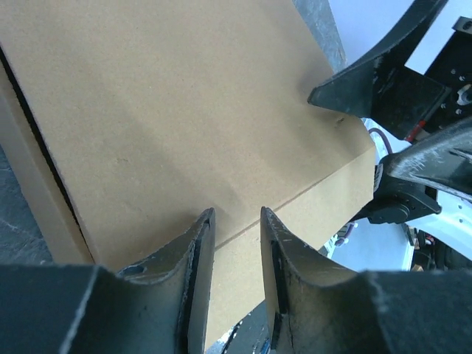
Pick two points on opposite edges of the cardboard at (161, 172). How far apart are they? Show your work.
Physical size ~ 27.8 cm
Opposite edges: (15, 172), (372, 172)
Apparent size = 372 - 15 = 357 px
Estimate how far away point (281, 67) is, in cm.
23.3
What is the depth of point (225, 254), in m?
0.158
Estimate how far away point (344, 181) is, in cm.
24.2
